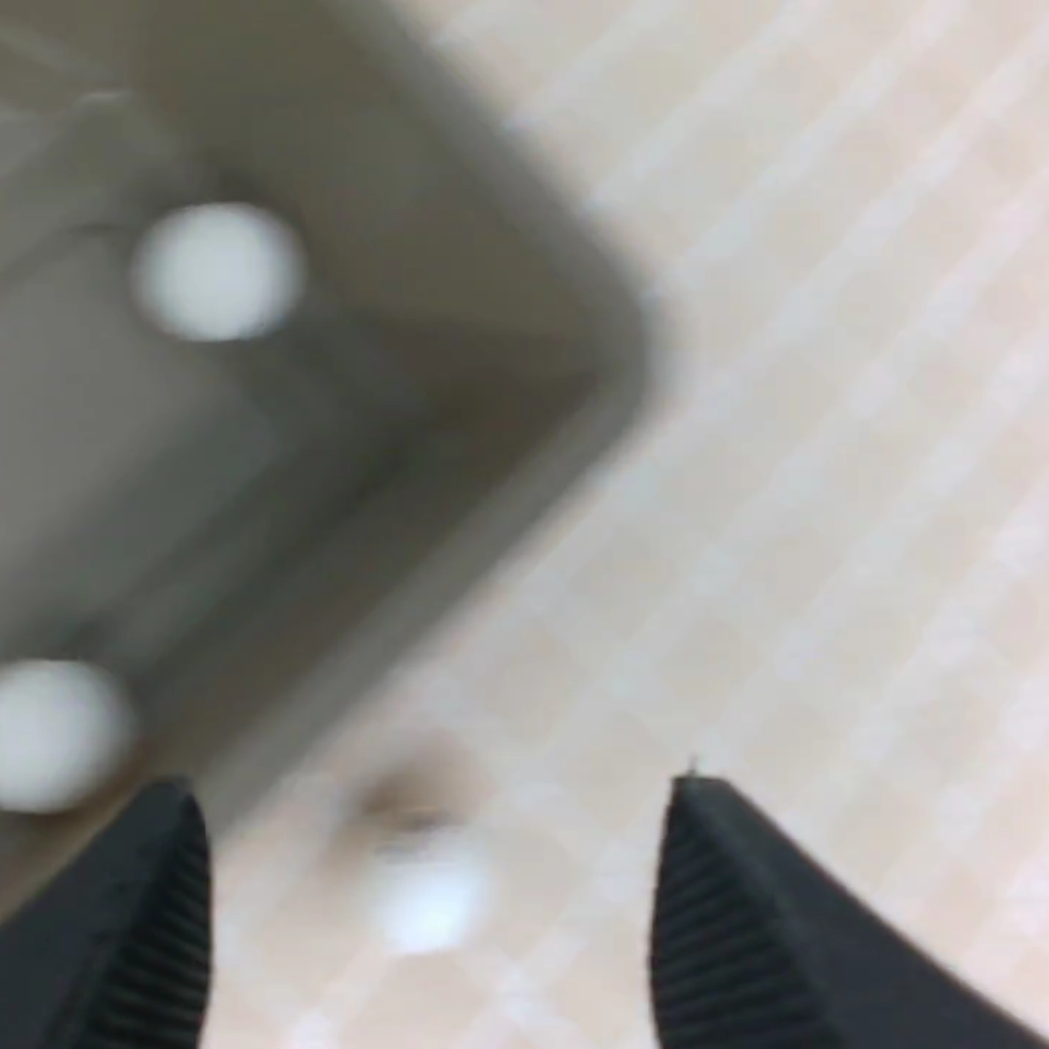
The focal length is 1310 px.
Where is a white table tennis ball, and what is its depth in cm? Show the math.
Location: (219, 267)
Opposite edges: (219, 204), (219, 340)
Apparent size = 340 - 204 = 136 px
Actual size ~ 3.9 cm
Distance from the camera = focal length * actual size / apparent size = 1310 * 3.9 / 136 = 37.6 cm
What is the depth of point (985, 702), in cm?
45.2
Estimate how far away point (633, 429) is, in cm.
33.6
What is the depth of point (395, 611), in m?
0.31
